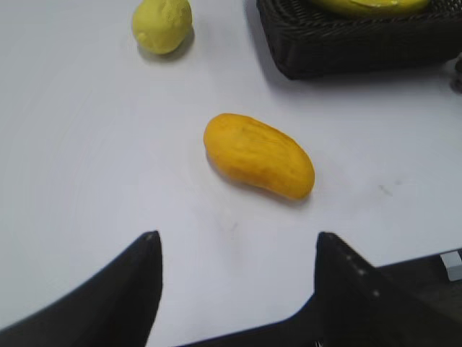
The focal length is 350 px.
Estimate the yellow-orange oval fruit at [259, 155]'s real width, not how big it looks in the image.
The estimated width of the yellow-orange oval fruit at [259, 155] is 6.1 centimetres.
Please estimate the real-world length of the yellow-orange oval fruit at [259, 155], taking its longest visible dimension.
Physically, the yellow-orange oval fruit at [259, 155] is about 11.3 centimetres in length.
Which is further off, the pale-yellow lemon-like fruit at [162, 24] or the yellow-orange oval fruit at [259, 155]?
Comparing how far the pale-yellow lemon-like fruit at [162, 24] and the yellow-orange oval fruit at [259, 155] are from the camera, the farther is the pale-yellow lemon-like fruit.
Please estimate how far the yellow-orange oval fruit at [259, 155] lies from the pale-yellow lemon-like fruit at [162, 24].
The Euclidean distance from the yellow-orange oval fruit at [259, 155] to the pale-yellow lemon-like fruit at [162, 24] measures 19.0 centimetres.
